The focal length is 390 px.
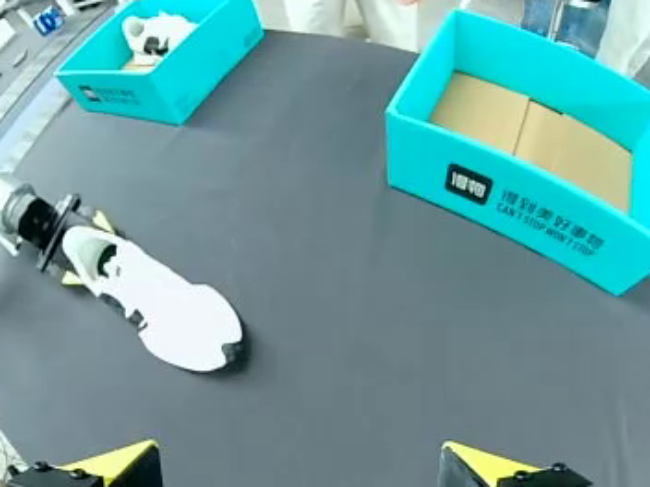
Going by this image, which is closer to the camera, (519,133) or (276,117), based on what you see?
(519,133)

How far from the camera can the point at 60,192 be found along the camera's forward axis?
2.188 ft

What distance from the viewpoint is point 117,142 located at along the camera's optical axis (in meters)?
0.694

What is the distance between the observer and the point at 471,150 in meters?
0.396

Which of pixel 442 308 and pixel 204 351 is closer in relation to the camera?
pixel 204 351

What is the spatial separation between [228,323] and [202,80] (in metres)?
0.490

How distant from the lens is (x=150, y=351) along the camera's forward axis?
47.8 centimetres

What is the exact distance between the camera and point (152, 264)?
18.10 inches

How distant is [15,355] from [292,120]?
64.6 cm

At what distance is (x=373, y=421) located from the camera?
1.320 ft

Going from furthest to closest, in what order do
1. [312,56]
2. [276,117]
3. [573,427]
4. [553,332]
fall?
[312,56] > [276,117] > [553,332] > [573,427]

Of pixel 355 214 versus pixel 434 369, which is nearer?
pixel 434 369

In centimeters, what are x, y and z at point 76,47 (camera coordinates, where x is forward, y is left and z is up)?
(112.6, 91.3, 80.5)

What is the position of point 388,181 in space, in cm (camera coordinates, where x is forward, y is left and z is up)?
(54.3, -9.0, 8.9)

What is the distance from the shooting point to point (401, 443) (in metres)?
0.386

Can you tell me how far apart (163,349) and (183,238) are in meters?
0.183

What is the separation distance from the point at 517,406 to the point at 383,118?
46.2 centimetres

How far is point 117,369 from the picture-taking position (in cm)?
47.4

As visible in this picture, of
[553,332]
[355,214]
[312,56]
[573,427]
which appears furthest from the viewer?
[312,56]

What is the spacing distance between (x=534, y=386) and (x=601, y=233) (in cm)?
19.7

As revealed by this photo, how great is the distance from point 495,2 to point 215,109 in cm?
242.5

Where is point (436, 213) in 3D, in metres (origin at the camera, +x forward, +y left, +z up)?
(0.511, -0.151, 0.044)

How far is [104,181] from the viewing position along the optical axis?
64.9cm
